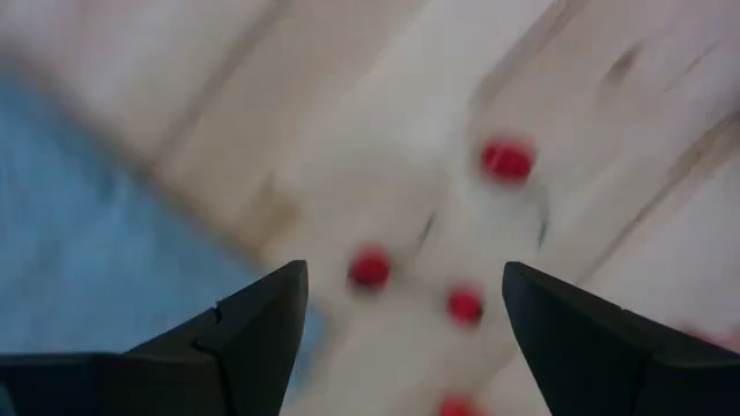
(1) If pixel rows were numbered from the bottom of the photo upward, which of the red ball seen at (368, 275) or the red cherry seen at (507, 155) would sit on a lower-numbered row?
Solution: the red ball
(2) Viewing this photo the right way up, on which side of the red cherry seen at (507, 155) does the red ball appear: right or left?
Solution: left
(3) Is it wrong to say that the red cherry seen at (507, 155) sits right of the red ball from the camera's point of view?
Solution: no
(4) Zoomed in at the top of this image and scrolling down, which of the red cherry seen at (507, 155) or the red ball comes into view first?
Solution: the red cherry
